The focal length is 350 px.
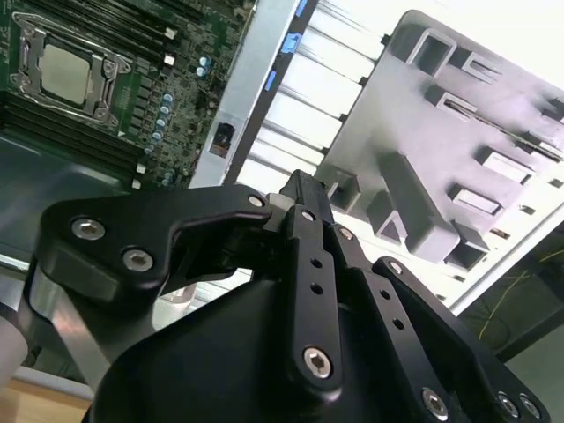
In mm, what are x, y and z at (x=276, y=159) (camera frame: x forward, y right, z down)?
(379, -5, -54)

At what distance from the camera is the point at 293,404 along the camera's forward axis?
2.41 inches

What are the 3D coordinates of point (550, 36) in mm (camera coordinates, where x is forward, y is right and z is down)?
(306, 238, -152)

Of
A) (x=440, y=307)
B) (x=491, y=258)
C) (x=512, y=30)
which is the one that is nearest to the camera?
(x=440, y=307)

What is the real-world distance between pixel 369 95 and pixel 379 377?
30.4 centimetres

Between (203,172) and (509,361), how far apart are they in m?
2.242

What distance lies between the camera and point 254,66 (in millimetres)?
169

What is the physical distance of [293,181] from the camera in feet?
0.524

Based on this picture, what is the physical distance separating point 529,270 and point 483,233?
1.314 metres

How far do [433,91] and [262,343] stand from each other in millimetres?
321

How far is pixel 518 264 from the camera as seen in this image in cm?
143.3

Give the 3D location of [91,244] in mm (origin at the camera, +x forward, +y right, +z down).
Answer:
(71, -39, 7)

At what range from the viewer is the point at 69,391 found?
0.930m

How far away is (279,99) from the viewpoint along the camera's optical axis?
344 mm

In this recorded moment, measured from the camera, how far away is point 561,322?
162.5 centimetres

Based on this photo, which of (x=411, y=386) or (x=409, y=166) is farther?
(x=409, y=166)

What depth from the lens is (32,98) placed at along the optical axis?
0.328 m

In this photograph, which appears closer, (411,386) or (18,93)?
(411,386)

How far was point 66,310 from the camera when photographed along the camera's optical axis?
2.82 inches

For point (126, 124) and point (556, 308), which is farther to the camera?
point (556, 308)

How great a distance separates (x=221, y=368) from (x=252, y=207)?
0.058 m

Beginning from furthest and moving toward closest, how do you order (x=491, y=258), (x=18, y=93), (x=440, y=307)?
1. (x=491, y=258)
2. (x=18, y=93)
3. (x=440, y=307)

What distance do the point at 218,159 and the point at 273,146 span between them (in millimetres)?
181
